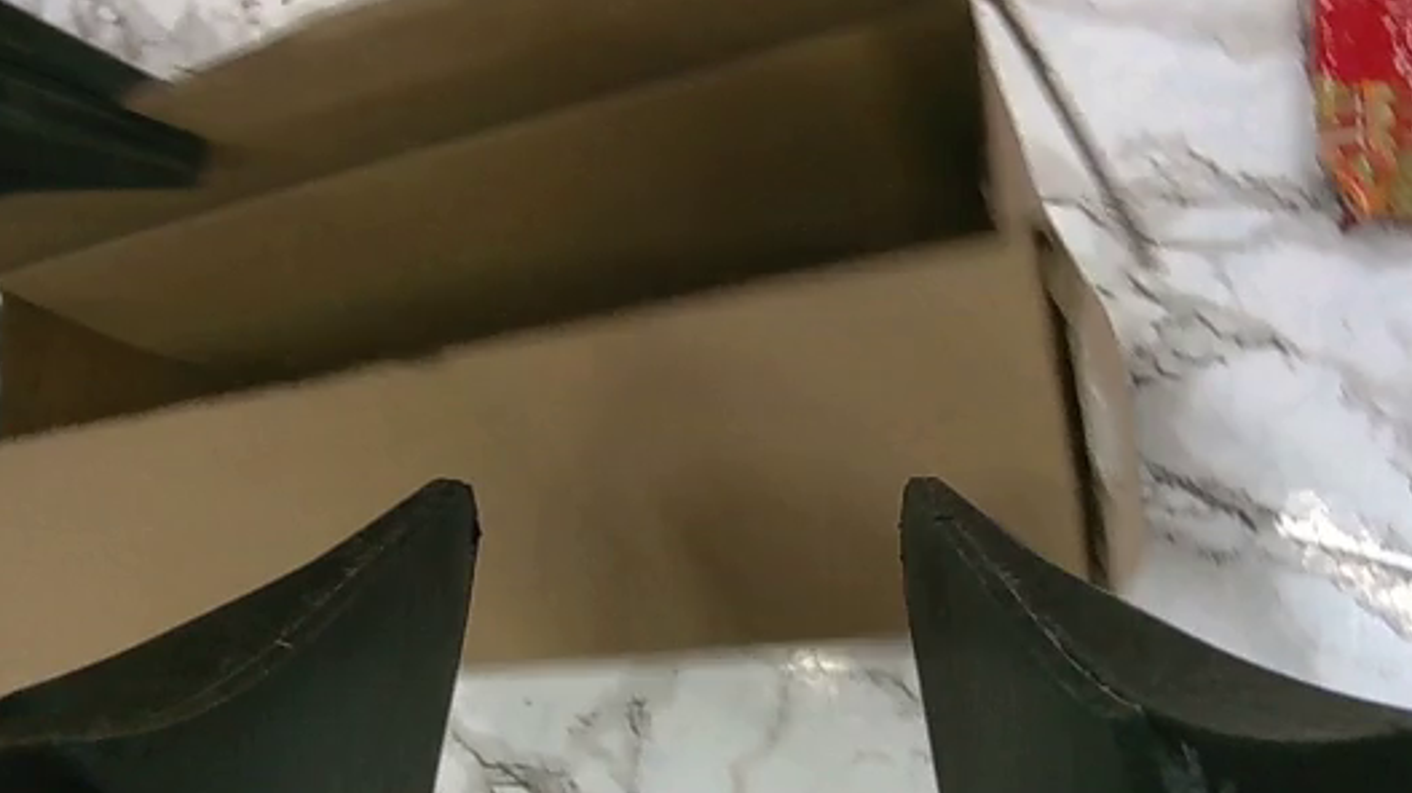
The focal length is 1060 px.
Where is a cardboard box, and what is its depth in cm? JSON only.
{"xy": [647, 237], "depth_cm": 23.9}
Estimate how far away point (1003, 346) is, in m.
0.160
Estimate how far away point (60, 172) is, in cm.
17.0
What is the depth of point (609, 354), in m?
0.187
